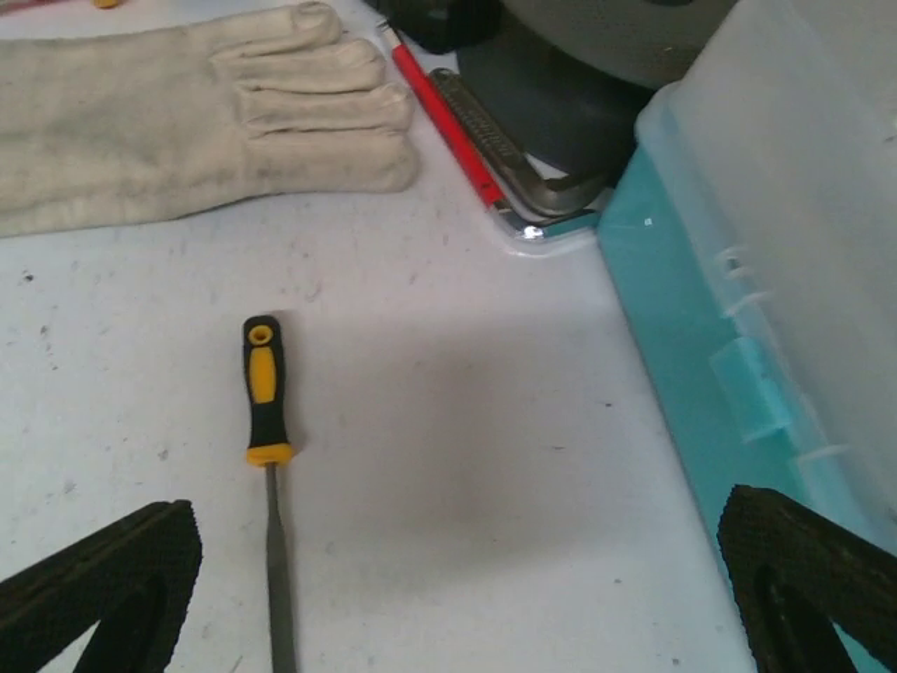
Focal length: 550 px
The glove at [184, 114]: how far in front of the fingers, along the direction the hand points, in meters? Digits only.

0.197

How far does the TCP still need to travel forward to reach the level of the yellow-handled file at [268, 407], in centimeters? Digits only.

9.8

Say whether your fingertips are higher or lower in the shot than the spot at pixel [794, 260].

lower

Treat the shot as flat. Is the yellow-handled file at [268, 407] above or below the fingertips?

above

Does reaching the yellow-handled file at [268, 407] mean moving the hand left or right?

left

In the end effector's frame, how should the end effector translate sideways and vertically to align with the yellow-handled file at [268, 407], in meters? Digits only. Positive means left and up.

(+0.069, -0.044)

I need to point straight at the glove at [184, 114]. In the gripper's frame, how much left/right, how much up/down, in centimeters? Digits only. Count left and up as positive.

(+12.6, +5.1)

